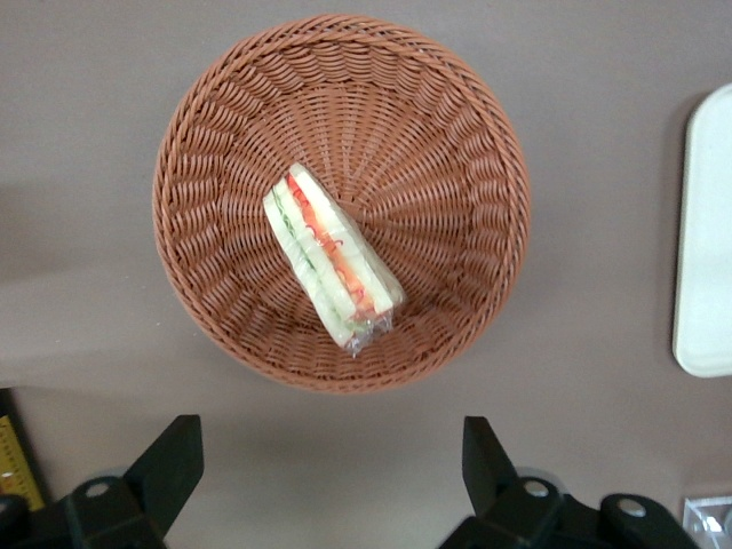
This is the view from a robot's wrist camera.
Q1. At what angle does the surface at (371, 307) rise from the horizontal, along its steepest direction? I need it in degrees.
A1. 17 degrees.

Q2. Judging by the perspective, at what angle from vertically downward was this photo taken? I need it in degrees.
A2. 16 degrees.

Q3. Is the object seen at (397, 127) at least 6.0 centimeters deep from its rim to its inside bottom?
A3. No.

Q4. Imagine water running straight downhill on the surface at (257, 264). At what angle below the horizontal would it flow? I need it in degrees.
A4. 5 degrees.

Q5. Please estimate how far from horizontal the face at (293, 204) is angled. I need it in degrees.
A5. 44 degrees.

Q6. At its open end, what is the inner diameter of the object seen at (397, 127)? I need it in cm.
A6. 27.4 centimeters.

